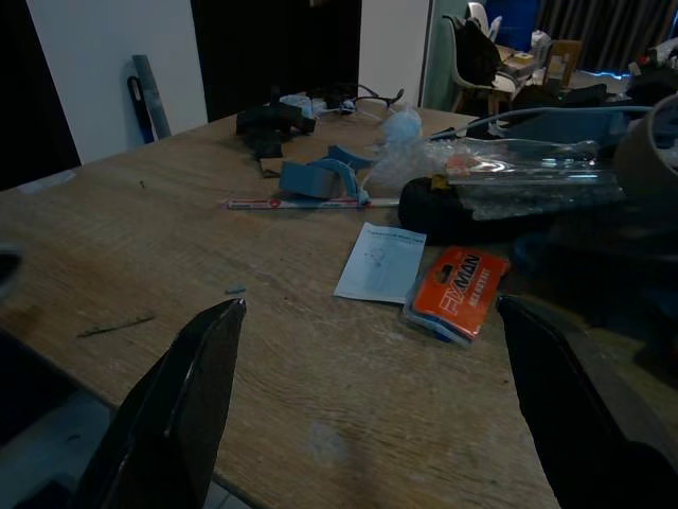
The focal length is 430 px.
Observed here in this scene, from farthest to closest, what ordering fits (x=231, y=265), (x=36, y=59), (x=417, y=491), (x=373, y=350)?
(x=36, y=59), (x=231, y=265), (x=373, y=350), (x=417, y=491)

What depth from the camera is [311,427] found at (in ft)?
0.674

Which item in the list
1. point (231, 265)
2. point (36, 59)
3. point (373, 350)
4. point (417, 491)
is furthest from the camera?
point (36, 59)

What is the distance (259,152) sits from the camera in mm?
526

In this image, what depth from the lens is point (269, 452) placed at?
7.67 inches

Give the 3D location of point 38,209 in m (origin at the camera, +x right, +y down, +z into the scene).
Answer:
(-0.276, -0.036, 0.403)

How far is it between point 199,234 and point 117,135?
0.676 meters

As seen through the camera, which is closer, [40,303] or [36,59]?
[40,303]

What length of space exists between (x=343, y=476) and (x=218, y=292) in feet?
0.501

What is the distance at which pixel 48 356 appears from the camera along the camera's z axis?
0.803 feet

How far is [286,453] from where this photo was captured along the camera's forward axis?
0.637ft

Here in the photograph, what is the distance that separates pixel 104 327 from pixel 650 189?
34.2cm

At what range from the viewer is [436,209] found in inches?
13.57

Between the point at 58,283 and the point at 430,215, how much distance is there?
0.277 meters

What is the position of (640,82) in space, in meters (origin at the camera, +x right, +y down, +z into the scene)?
(0.250, -0.137, 0.358)

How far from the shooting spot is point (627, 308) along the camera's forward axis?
0.885 feet

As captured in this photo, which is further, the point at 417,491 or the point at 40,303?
the point at 40,303

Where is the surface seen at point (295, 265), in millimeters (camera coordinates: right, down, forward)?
(-31, 13, 323)

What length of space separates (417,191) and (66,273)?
0.902 feet

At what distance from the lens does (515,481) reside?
182mm

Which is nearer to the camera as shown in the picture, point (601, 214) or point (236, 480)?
point (236, 480)

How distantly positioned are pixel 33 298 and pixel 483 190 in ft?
1.060

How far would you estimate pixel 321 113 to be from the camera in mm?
722
